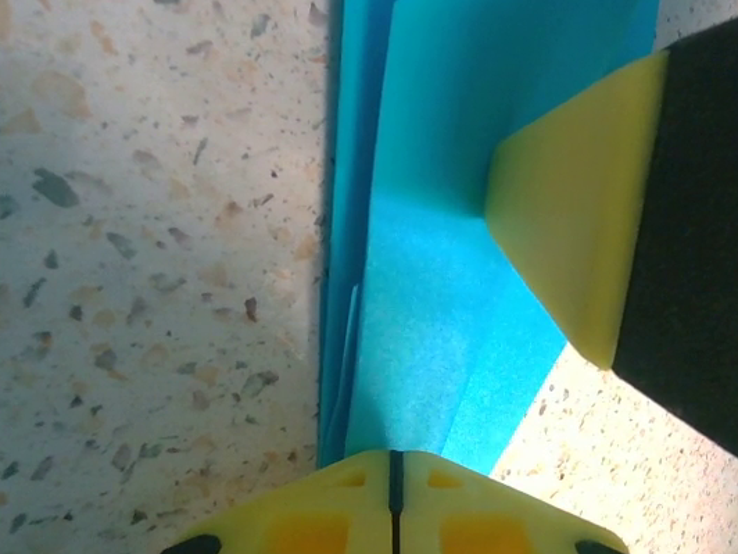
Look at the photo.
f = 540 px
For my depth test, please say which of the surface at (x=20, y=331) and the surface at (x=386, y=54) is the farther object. The surface at (x=386, y=54) is deeper.
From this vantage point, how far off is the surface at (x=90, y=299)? It's about 67 mm away.
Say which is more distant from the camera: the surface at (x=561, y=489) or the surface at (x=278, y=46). The surface at (x=561, y=489) sits farther back.
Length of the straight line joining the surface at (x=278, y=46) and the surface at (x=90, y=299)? It's about 41 mm.
